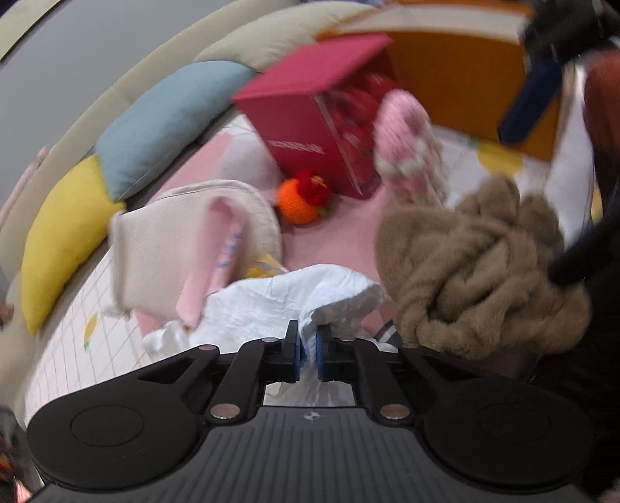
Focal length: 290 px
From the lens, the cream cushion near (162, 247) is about 21.6 centimeters away.
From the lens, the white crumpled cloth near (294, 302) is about 13.7 centimeters away.
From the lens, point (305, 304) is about 13.1 centimeters away.
